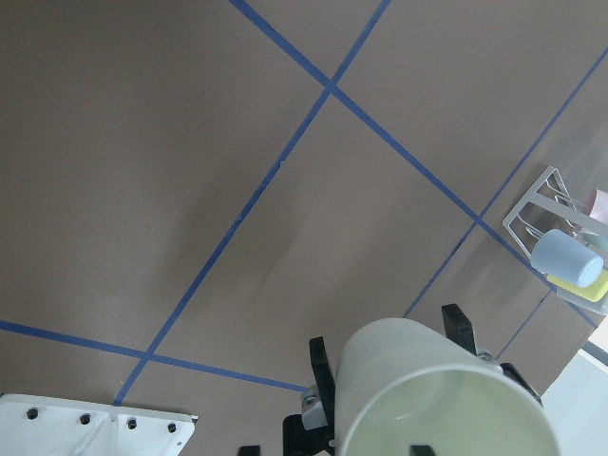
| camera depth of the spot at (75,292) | 46.7 centimetres |
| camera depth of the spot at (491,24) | 57.4 centimetres |
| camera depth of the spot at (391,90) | 54.7 centimetres |
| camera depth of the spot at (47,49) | 36.3 centimetres |
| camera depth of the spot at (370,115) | 54.7 centimetres |
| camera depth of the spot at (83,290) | 47.0 centimetres |
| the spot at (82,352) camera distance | 50.3 centimetres |
